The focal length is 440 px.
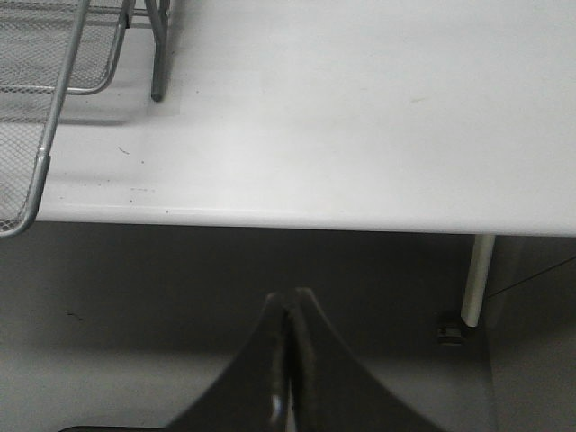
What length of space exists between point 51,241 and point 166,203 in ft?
2.901

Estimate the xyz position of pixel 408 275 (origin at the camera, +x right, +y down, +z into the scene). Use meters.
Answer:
(0.294, 0.168, 1.063)

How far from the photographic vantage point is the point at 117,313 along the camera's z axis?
1.059 m

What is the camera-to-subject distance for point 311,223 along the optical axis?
1.225 feet

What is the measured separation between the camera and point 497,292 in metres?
0.868

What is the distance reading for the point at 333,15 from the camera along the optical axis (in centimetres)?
45.7

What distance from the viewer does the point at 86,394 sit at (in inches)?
39.61

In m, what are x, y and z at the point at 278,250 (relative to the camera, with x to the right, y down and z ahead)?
(-0.015, 0.103, 1.013)

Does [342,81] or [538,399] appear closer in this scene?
[342,81]

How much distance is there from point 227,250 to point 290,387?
945 mm

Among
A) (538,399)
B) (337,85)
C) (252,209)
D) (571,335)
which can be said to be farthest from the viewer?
(538,399)

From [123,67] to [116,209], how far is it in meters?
0.146

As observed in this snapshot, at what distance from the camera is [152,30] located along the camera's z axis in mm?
443

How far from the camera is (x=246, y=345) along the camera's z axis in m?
0.085

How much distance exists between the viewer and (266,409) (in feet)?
0.210

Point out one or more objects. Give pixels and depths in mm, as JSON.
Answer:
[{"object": "white leg", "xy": [477, 280], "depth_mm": 780}]

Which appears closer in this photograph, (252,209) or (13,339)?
(252,209)

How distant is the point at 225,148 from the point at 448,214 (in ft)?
0.661
